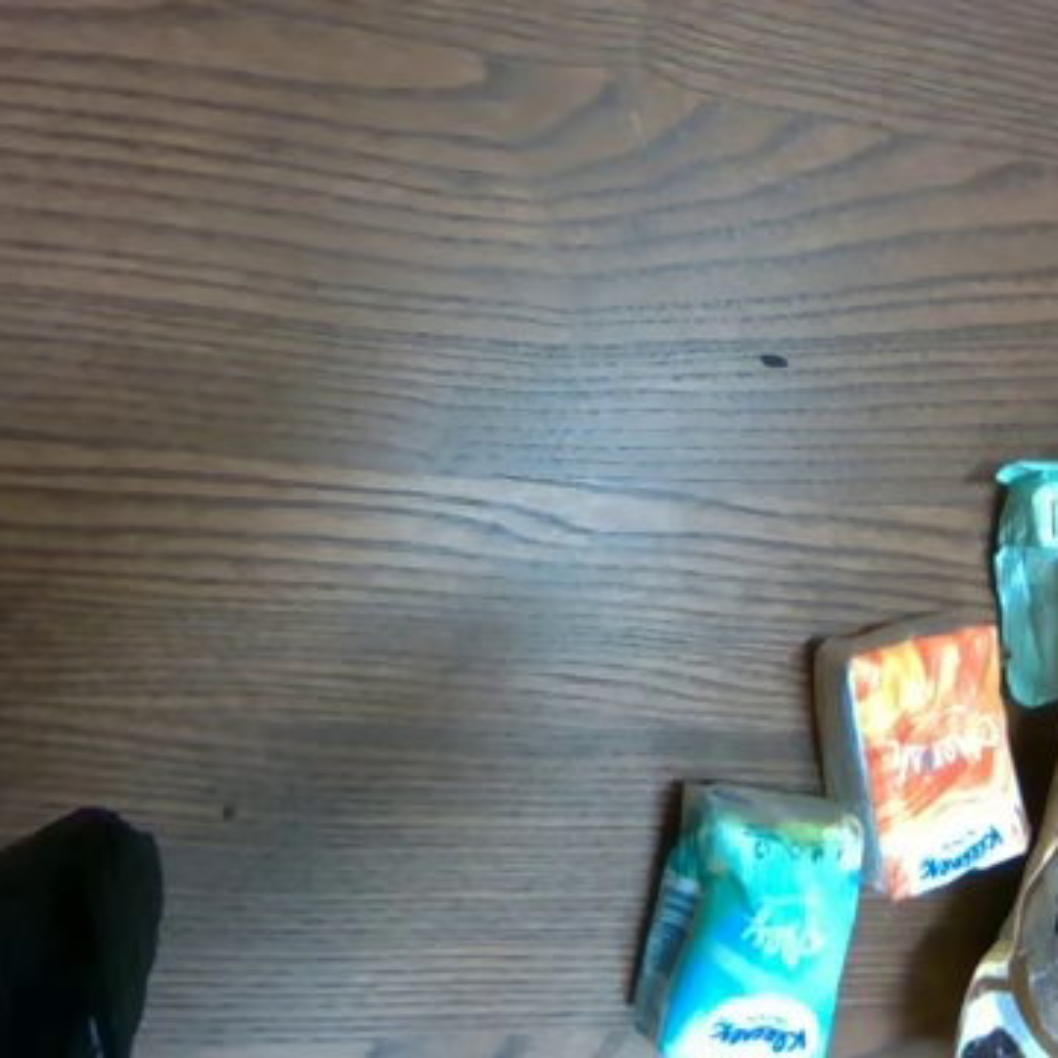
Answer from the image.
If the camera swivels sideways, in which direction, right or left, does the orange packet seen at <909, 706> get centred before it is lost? Right
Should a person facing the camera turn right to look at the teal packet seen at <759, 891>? No
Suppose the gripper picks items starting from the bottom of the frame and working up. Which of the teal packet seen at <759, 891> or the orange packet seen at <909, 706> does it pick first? The teal packet
